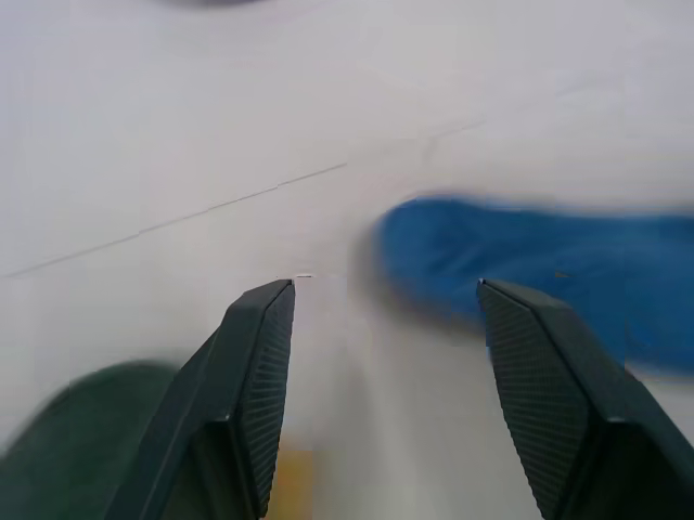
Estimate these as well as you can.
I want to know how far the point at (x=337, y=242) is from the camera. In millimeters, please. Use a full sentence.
In camera coordinates, the point at (x=337, y=242) has a depth of 191 mm.

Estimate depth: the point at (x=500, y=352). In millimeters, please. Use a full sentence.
Relative to the camera, the point at (x=500, y=352) sits at a depth of 88 mm.

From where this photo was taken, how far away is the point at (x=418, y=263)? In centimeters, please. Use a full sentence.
Looking through the camera, the point at (x=418, y=263) is about 17.6 cm away.

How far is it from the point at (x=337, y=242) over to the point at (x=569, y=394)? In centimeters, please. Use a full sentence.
The direct distance between the point at (x=337, y=242) and the point at (x=569, y=394) works out to 13.7 cm.

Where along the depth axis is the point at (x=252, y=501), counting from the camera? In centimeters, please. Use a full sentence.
The point at (x=252, y=501) has a depth from the camera of 6.6 cm.

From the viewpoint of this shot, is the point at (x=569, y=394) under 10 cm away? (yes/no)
yes

